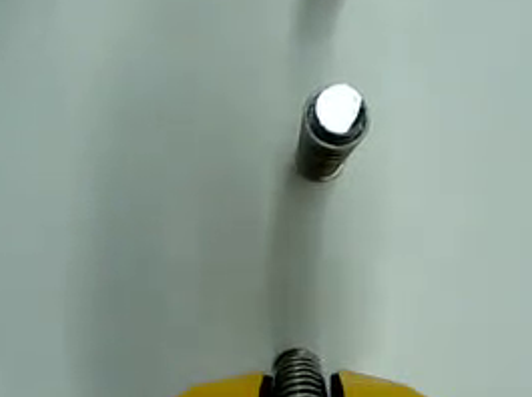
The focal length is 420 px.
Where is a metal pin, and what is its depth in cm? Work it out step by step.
Location: (332, 123)
Endpoints: (302, 128), (361, 137)
Size in the image = sqrt((361 - 302)^2 + (137 - 128)^2) = 60 px
True size ≈ 1.4 cm
Depth = focal length * true size / size in the image = 420 * 1.4 / 60 = 9.8 cm
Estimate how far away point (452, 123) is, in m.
0.16
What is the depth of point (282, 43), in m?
0.16
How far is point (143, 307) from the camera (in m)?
0.14
